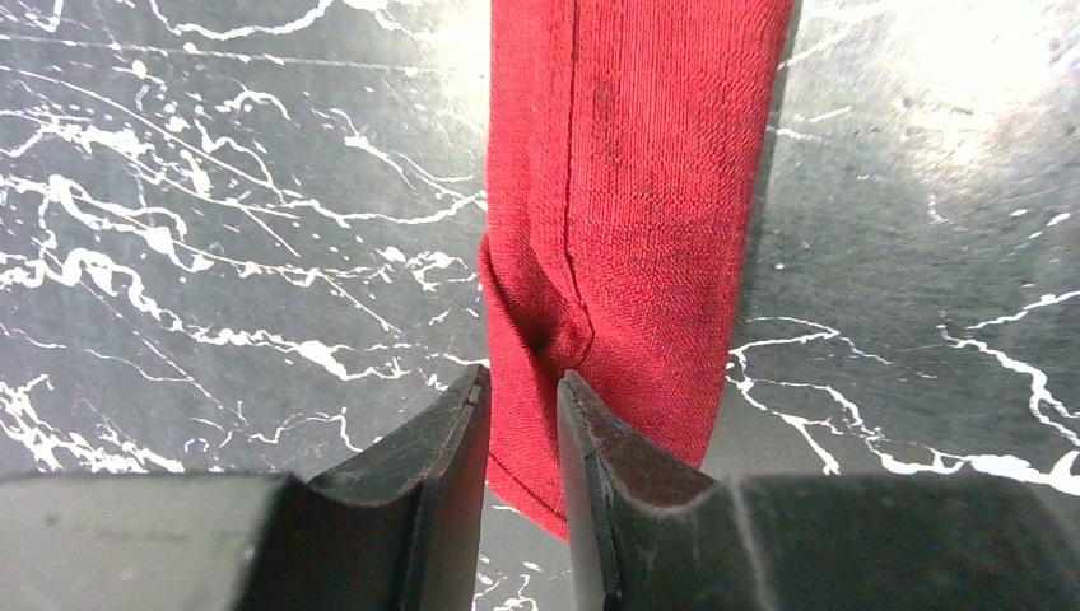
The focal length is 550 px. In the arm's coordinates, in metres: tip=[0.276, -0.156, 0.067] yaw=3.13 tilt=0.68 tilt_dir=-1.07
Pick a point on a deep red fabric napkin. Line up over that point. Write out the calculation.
Deep red fabric napkin: pixel (632, 82)
Spot straight below the gripper: (521, 376)
Error right in the image ≈ 0.024 m
Error up in the image ≈ 0.074 m
Image right, in the arm's axes = (cos(yaw), sin(yaw)) = (cos(3.13), sin(3.13)) = (-1.000, 0.012)
Image up, in the arm's axes = (-sin(yaw), cos(yaw)) = (-0.012, -1.000)
Move = error right * image right + error up * image up = 0.024 * (-1.000, 0.012) + 0.074 * (-0.012, -1.000) = (-0.025, -0.074) m
Goal = tip + move = (0.276, -0.156) + (-0.025, -0.074) = (0.251, -0.230) m
Length of the move = sqrt((-0.025)^2 + (-0.074)^2) = 0.078 m
Lined up before the move (within 0.02 m)? 0.078 >= 0.02, so no
